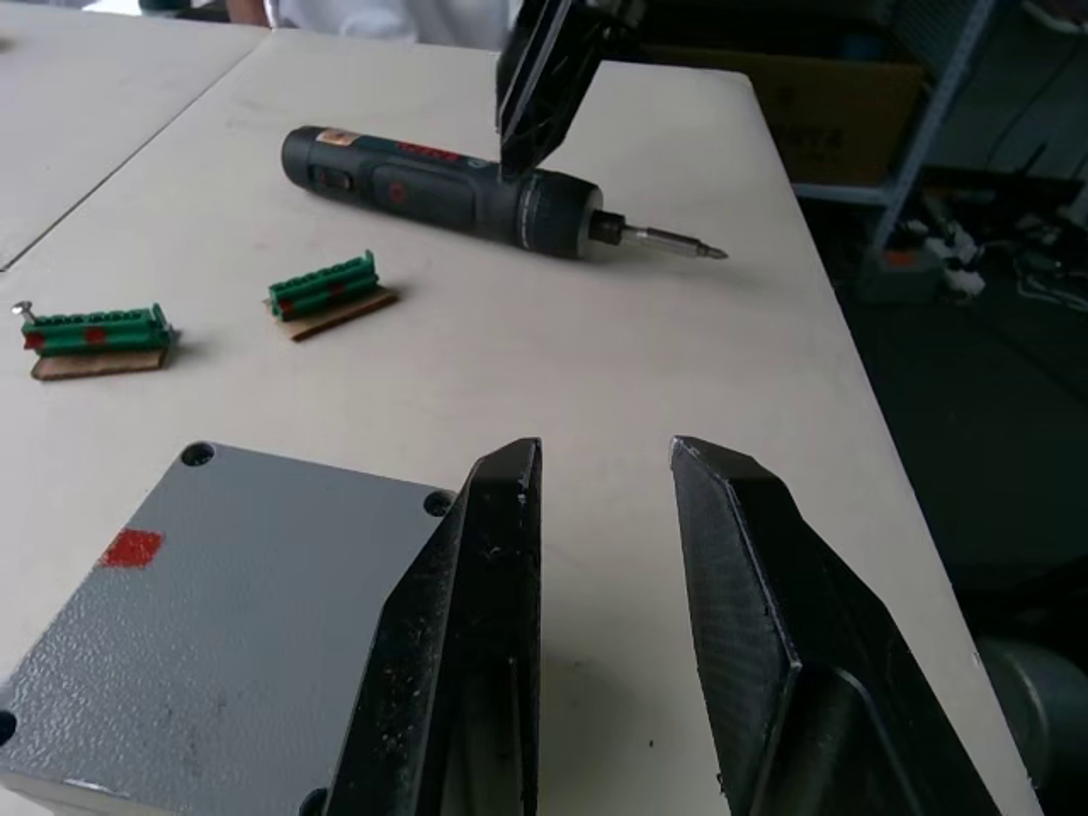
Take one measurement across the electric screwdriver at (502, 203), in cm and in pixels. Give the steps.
Actual size ≈ 22.1 cm
Endpoints: (283, 159), (705, 244)
Size in the image = √((705 - 283)² + (244 - 159)²) = 430 px
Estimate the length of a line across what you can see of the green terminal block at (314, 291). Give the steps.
Actual size ≈ 4.7 cm
Endpoints: (271, 306), (374, 271)
Size in the image = √((374 - 271)² + (306 - 271)²) = 109 px
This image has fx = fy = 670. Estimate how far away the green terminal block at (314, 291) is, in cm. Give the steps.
Depth = focal length · actual size / size in the image = 670 · 4.7 / 109 = 28.9 cm
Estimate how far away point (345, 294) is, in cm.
29.6
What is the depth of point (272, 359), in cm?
27.4
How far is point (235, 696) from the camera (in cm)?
12.4
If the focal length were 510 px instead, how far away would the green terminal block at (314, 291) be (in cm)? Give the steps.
Depth = focal length · actual size / size in the image = 510 · 4.7 / 109 = 22.0 cm
